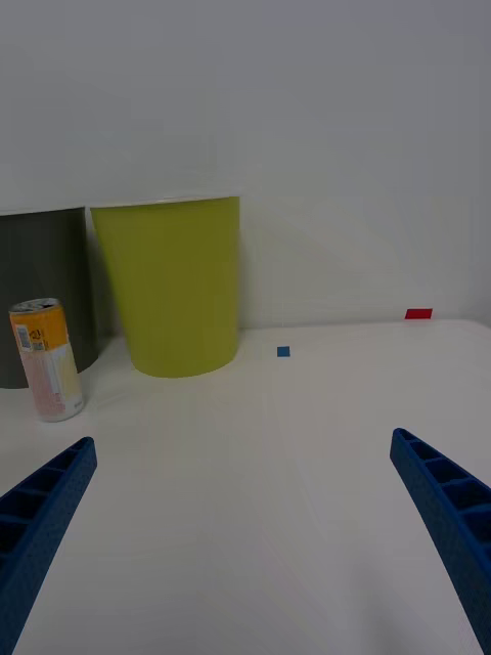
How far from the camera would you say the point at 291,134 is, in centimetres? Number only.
58.6
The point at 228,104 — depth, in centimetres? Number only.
57.2
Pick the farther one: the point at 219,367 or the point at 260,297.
point at 260,297
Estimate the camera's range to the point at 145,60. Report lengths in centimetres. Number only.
55.2
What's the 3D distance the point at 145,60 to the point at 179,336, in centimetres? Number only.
38.7
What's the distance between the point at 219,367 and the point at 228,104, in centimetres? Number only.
37.7
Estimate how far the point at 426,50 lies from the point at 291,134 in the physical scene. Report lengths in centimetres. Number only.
20.7
